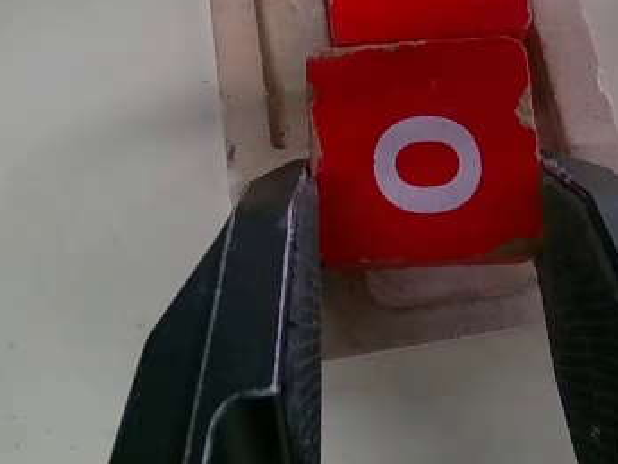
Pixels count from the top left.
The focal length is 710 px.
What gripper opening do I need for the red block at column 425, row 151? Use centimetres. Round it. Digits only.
3
